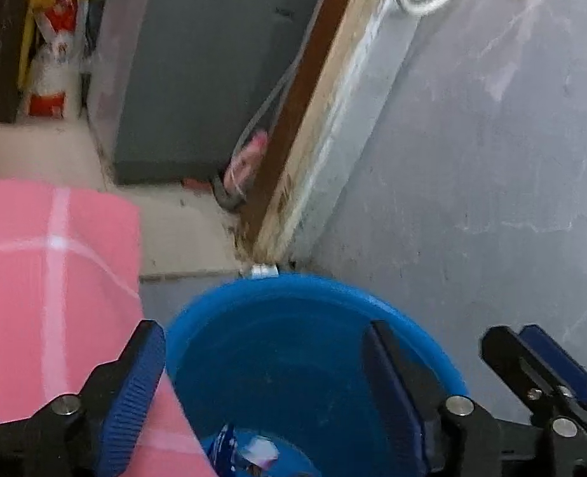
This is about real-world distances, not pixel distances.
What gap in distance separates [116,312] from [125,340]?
0.055 ft

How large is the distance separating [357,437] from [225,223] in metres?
0.818

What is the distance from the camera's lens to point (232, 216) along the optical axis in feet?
3.822

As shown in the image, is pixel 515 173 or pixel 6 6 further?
pixel 6 6

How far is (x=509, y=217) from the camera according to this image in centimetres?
60.6

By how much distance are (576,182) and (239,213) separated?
0.916m

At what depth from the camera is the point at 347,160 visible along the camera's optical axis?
90.0 centimetres

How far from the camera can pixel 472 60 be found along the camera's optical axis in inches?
24.93

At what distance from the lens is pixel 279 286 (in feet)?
1.190

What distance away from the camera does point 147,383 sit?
0.096 m

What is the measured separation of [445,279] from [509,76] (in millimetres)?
402

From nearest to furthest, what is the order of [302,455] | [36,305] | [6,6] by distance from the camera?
[36,305] → [302,455] → [6,6]

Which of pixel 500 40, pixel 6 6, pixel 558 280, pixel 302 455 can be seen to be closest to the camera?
pixel 302 455

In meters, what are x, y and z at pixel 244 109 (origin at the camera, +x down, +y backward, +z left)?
(-0.387, -1.121, 0.144)

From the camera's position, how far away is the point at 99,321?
0.513ft

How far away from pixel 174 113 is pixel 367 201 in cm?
57.7

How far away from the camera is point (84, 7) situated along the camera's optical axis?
111.7 cm

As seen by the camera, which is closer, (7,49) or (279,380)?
(279,380)

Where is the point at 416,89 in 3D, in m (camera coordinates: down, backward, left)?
(-0.310, -0.751, -0.264)

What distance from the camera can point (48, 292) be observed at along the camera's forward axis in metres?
0.150

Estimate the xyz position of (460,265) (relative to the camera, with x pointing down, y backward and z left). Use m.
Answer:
(0.051, -0.691, -0.318)

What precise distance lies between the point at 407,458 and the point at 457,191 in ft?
2.286

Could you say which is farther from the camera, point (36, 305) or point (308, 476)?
point (308, 476)
